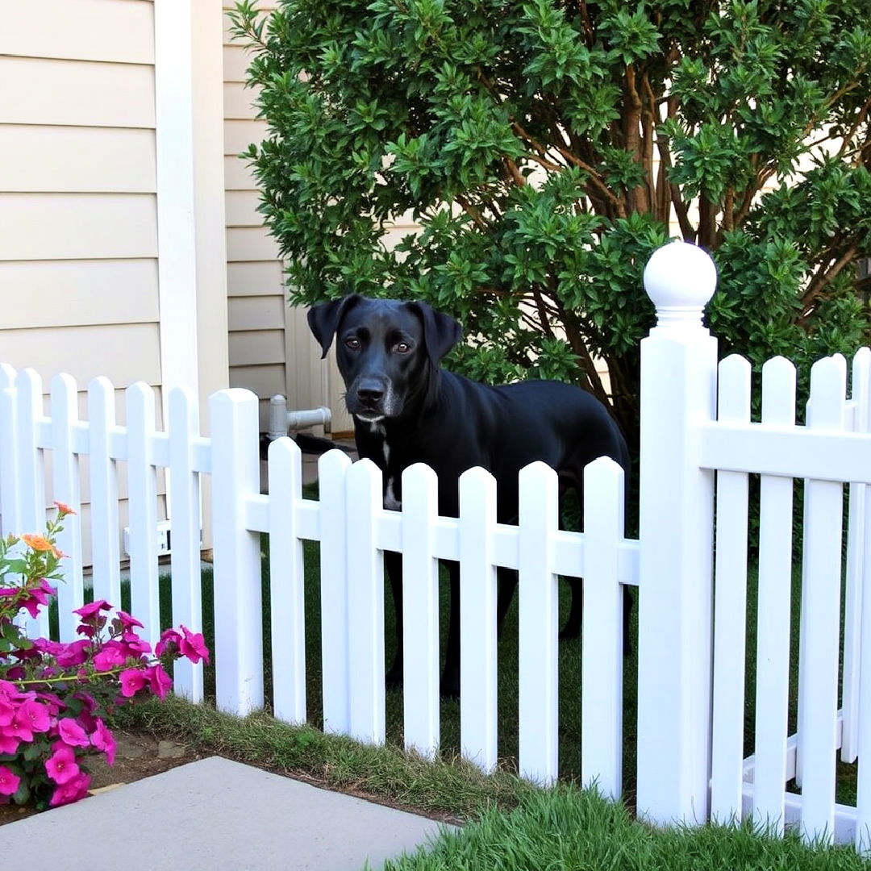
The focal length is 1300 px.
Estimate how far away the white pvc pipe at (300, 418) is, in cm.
764.8
